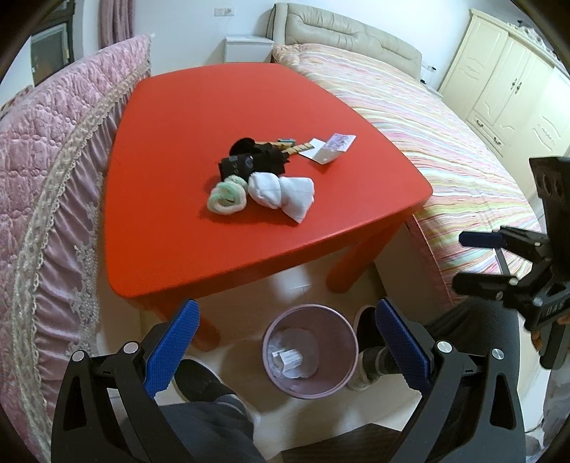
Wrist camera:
From the lens, the red table at pixel x=171, y=135 is about 28.8 cm away.
The segment joining the striped bed at pixel x=445, y=142 and the white rolled sock at pixel x=283, y=192 has a length of 95.0 cm.
Along the camera's viewing axis, point x=289, y=243 is 22.3 cm out.
The camera sees the striped bed at pixel x=445, y=142 at a depth of 71.3 cm.
Measured point to point, the red table at pixel x=171, y=135 and the pink wastebasket at pixel x=310, y=351 are 61.1 cm apart.
The distance of point x=305, y=329 from point x=267, y=124 is about 52.9 cm.
The camera is separated from point x=206, y=387 by 43.7 cm.
With the white rolled sock at pixel x=283, y=192 set to zero depth, the pink wastebasket at pixel x=310, y=351 sits at 35.3 cm.
